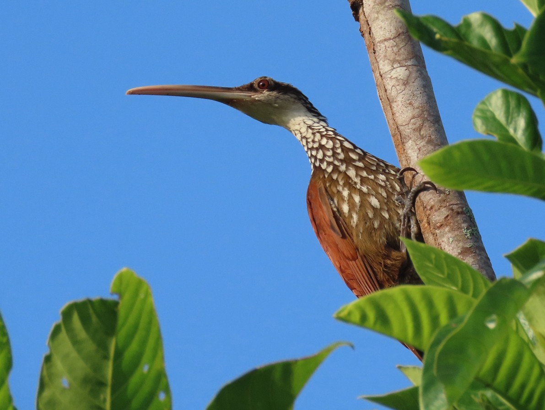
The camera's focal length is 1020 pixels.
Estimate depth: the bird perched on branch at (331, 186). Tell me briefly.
The bird perched on branch at (331, 186) lies at roughly 20.9 in from the camera.
